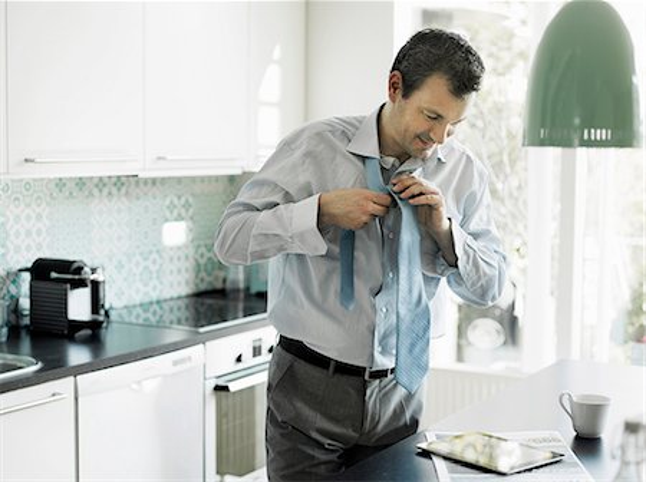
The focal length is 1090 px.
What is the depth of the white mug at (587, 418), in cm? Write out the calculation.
Opposite edges: (558, 402), (610, 402)
True size ≈ 10.8 cm
Size in pixels = 610 - 558 = 52 px
Depth = focal length · true size / size in pixels = 1090 · 10.8 / 52 = 226.4 cm
